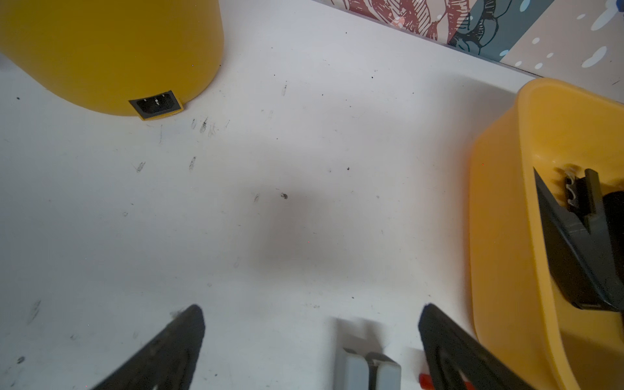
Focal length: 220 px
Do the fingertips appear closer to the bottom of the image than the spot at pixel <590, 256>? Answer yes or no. Yes
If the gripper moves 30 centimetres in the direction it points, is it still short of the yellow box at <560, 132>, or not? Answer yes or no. No
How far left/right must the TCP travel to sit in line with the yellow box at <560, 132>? 25.6 centimetres right
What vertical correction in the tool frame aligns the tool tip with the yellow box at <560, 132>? 3.8 centimetres up
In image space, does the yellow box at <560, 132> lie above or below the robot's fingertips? Above
